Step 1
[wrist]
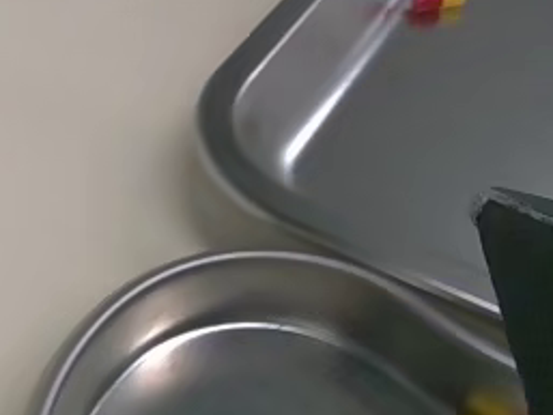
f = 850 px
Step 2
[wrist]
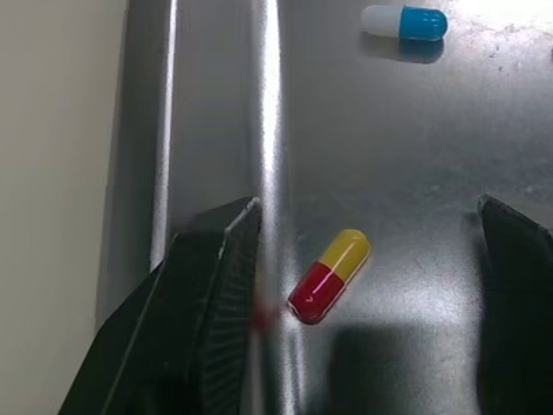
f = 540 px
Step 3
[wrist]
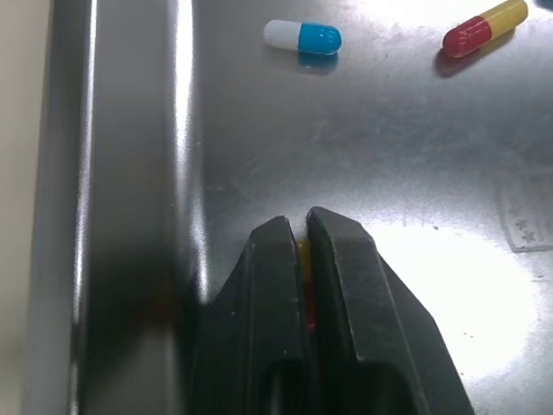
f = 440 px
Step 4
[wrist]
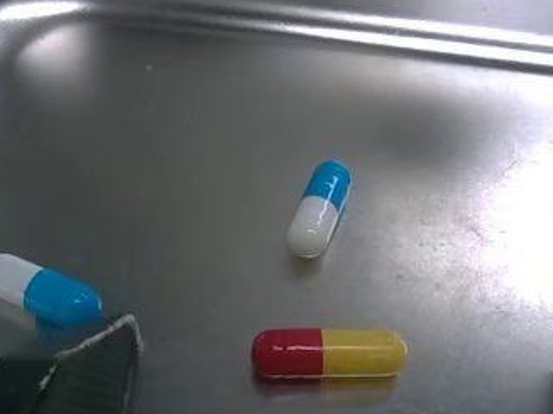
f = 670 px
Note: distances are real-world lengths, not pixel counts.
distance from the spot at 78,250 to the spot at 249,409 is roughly 4.1 centimeters
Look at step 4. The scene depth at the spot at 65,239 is 11.5 centimeters.
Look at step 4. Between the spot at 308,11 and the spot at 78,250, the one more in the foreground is the spot at 78,250.
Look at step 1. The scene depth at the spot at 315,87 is 27.8 centimeters.
